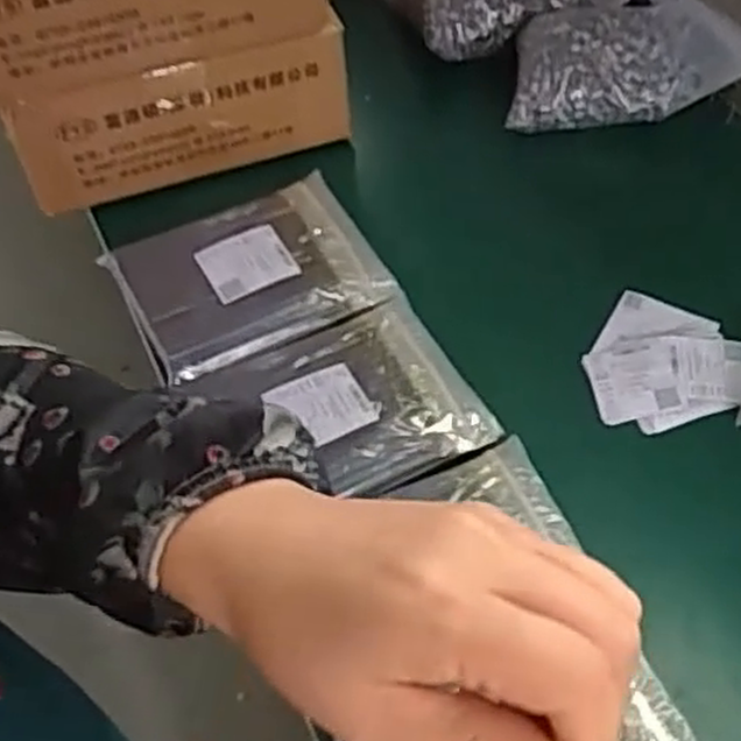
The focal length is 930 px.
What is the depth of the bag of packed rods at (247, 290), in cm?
69.2
